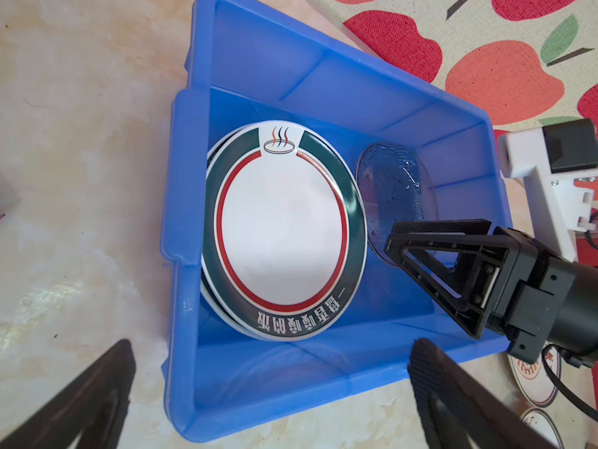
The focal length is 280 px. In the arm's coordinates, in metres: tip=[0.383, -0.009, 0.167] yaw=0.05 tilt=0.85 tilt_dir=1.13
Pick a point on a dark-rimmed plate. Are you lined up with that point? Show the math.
Dark-rimmed plate: at (284, 235)
Spot straight below the gripper: (176, 306)
Error right in the picture: about 0.089 m
Error up in the picture: about 0.055 m
Picture right, in the arm's axes = (cos(yaw), sin(yaw)) = (cos(0.05), sin(0.05)) = (0.999, 0.050)
Picture up, in the arm's axes = (-sin(yaw), cos(yaw)) = (-0.050, 0.999)
Move = error right * picture right + error up * picture up = 0.089 * (0.999, 0.050) + 0.055 * (-0.050, 0.999) = (0.086, 0.059) m
Goal = tip + move = (0.383, -0.009) + (0.086, 0.059) = (0.469, 0.050) m
Length of the move = sqrt(0.086^2 + 0.059^2) = 0.104 m
Lined up (within 0.02 m)? 0.104 >= 0.02, so no
